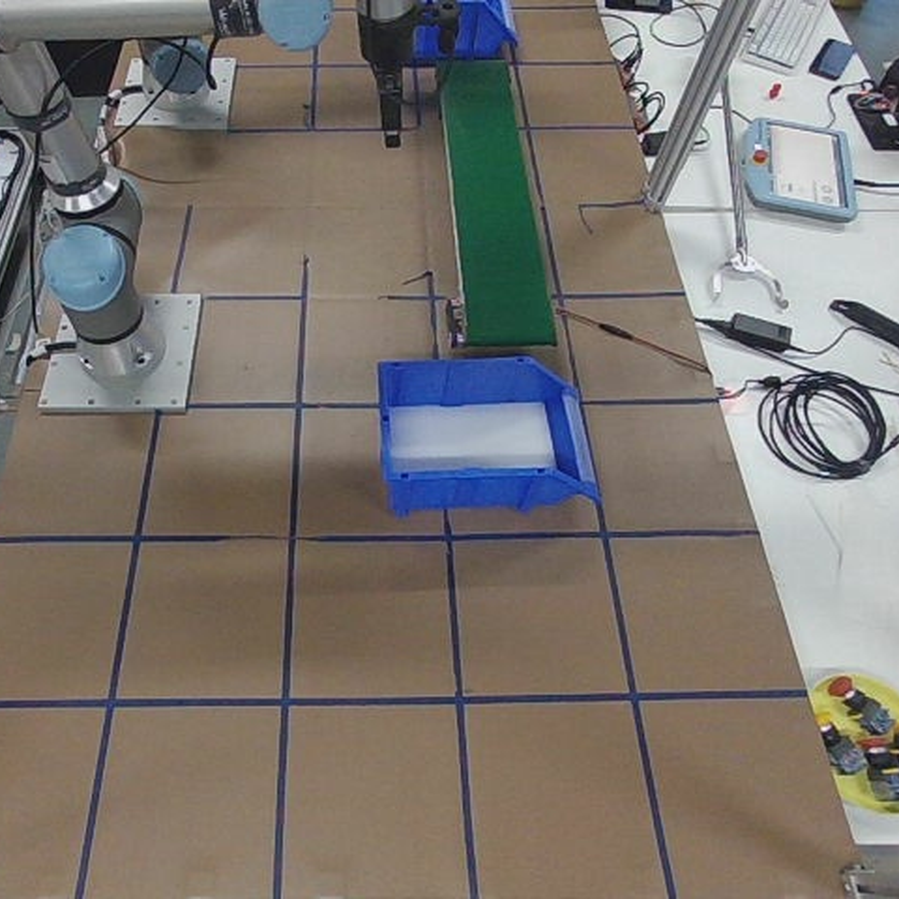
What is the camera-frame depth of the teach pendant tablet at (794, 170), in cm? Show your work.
True span ≈ 24.3 cm
Edges: (738, 165), (850, 174)
Apparent span = √((850 − 738)² + (174 − 165)²) = 112 px
Focal length ≈ 690 px
Depth = focal length × true span / apparent span = 690 × 24.3 / 112 = 149.7 cm
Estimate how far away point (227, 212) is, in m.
1.410
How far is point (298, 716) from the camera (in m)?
0.936
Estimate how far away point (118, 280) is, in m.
1.048
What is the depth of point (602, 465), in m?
1.117
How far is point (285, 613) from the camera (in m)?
1.006
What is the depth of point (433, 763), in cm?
90.7
